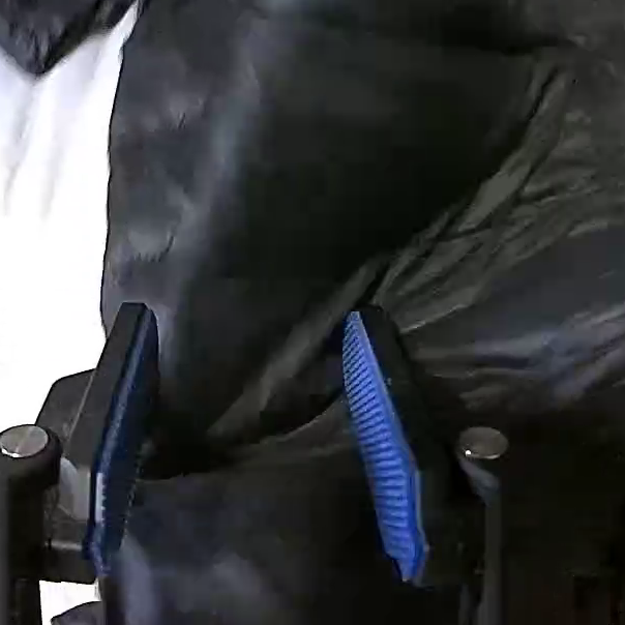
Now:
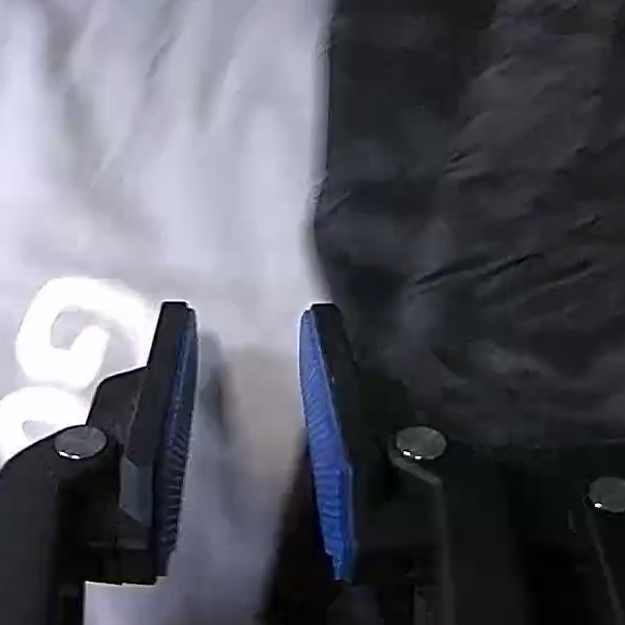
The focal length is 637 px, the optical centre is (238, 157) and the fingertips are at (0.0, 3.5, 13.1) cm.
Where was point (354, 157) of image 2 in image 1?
[126, 248]
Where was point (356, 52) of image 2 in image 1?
[129, 146]
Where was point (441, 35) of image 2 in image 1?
[201, 107]
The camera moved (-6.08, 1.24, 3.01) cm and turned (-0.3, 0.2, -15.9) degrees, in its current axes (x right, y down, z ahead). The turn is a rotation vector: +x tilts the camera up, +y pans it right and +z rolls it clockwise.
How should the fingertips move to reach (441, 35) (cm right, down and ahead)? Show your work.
In image 1: (201, 107)
Lens distortion: small
Corrected for the turn = (201, 107) rotated by (0.3, -0.2, 15.9) degrees = (214, 95)
Disparity in x = 214 - 441 = -227 px
Pixels from centre = 214 - 238 = -24 px
Depth = (focal length * move right - pixels from centre * move ahead) / disparity = (637 * (-6.08) - (-24) * 3.01) / (-227) = (-3872.96 - (-72.24)) / (-227) = -3800.72 / (-227) = 16.7 cm
Right of the camera ~ 5.6 cm
Down from the camera ~ -3.3 cm
From the fingertips = (right, down, depth) - fingertips = (5.6, -3.3, 16.7) - (0.0, 3.5, 13.1) = (5.6, -6.8, 3.6) cm
Between the fingers? no
